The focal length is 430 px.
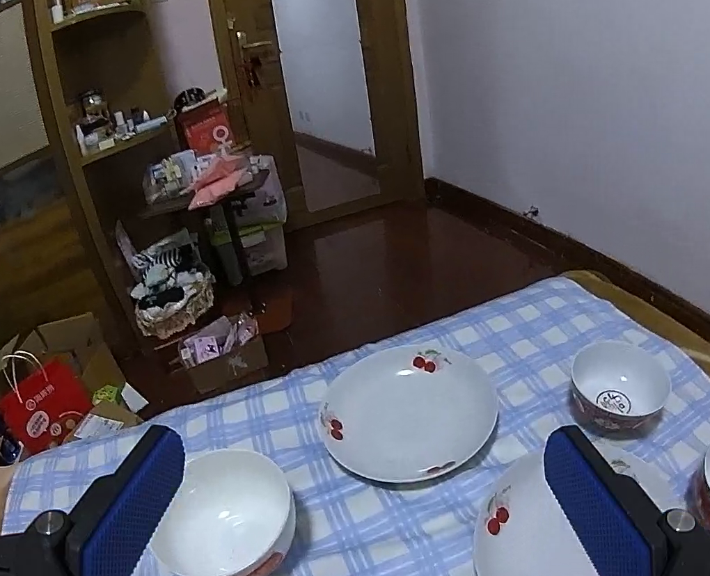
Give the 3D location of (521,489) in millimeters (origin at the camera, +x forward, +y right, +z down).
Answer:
(328, 145, 176)

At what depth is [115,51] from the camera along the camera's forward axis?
113.8 cm

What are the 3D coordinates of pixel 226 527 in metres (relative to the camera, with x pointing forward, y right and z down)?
(0.344, -0.122, 0.222)

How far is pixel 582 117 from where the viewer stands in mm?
1228

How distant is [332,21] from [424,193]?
1.055 metres

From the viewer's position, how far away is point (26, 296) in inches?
45.67

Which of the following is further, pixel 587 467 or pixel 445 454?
pixel 445 454

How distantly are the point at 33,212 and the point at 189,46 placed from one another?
0.945m

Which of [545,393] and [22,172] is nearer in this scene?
[545,393]

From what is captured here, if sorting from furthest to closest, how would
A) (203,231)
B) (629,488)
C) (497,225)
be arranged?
(497,225), (203,231), (629,488)

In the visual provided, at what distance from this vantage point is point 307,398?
489 mm

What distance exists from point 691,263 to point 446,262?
37.08 inches

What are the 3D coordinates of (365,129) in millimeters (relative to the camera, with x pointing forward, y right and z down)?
(2108, 49, -818)

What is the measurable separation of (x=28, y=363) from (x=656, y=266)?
1873mm

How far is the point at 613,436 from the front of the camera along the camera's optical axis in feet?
1.172

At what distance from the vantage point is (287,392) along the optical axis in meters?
0.498

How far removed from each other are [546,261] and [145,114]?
5.245 ft

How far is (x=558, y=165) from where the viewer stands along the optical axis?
1420 millimetres

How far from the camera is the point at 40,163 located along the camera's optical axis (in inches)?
41.83

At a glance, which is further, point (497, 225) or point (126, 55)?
point (497, 225)

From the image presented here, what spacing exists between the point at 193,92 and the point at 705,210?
183.0 centimetres

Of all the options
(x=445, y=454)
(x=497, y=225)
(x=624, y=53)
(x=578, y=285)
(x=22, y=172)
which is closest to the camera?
(x=445, y=454)

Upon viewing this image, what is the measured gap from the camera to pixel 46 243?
3.748 ft
